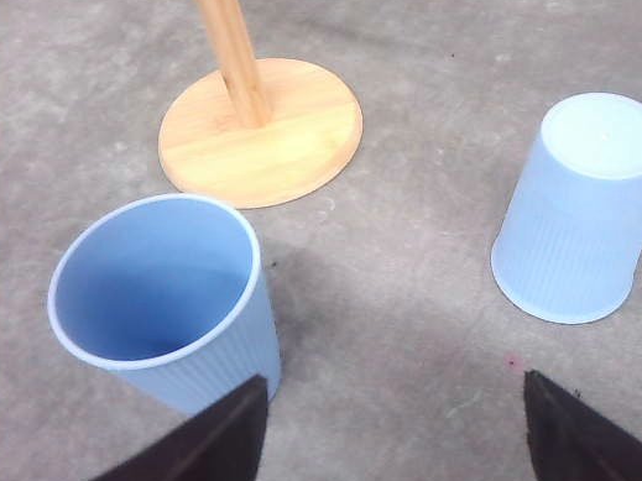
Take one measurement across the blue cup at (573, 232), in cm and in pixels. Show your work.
Real size: about 12.5 cm
Opposite edges: (545, 318), (619, 96)
Apparent size = sqrt((619 - 545)^2 + (318 - 96)^2) = 234 px
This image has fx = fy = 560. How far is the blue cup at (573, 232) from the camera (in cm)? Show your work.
Distance from the camera = focal length * real size / apparent size = 560 * 12.5 / 234 = 29.9 cm
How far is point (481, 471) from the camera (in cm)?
27.8
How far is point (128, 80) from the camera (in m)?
0.47
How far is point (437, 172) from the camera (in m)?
0.39
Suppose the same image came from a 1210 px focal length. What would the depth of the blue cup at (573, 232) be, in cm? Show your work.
Distance from the camera = focal length * real size / apparent size = 1210 * 12.5 / 234 = 64.6 cm
